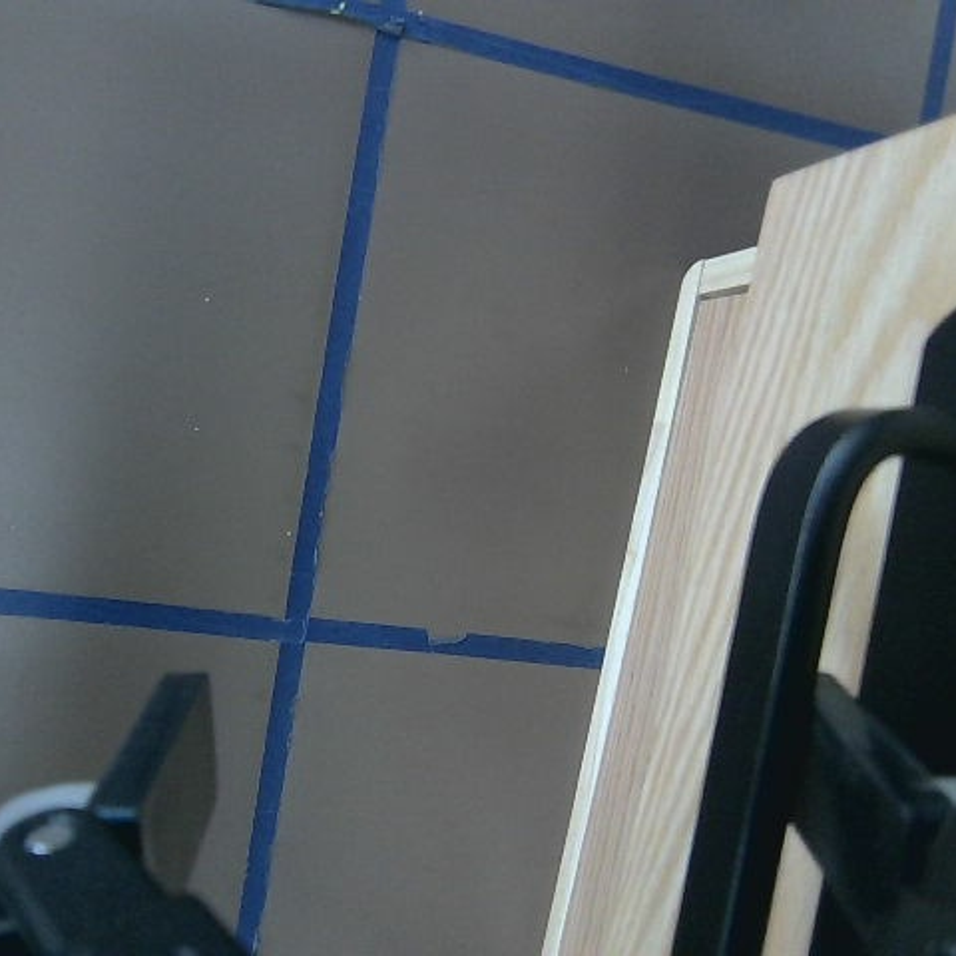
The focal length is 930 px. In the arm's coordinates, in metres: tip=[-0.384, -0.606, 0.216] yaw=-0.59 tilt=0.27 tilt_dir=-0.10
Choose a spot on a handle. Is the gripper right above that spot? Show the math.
Handle: pixel (753, 716)
Going straight down, the gripper lands at: (336, 535)
Offset right in the picture ~ 0.029 m
Offset up in the picture ~ 0.006 m, after correcting for the viewing angle (in raw pixels, the point is below the landing spot)
Picture right, in the arm's axes = (cos(yaw), sin(yaw)) = (cos(-0.59), sin(-0.59)) = (0.831, -0.556)
Picture up, in the arm's axes = (-sin(yaw), cos(yaw)) = (0.556, 0.831)
Move = offset right * picture right + offset up * picture up = 0.029 * (0.831, -0.556) + 0.006 * (0.556, 0.831) = (0.027, -0.011) m
Target = tip + move = (-0.384, -0.606) + (0.027, -0.011) = (-0.357, -0.617) m
Length of the move = sqrt(0.027**2 + (-0.011)**2) = 0.029 m
Lined up (within 0.02 m)? 0.029 >= 0.02, so no
